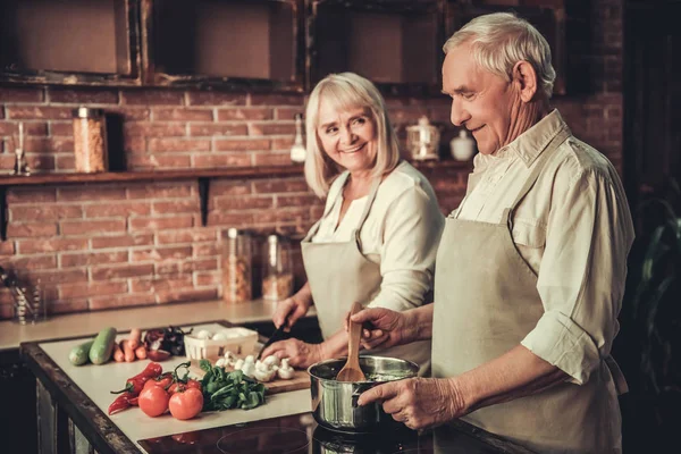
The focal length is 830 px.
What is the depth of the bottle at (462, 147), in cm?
435.5
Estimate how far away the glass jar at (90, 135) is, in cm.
349.6
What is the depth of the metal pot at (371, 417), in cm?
164.0
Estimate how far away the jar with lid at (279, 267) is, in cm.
394.1
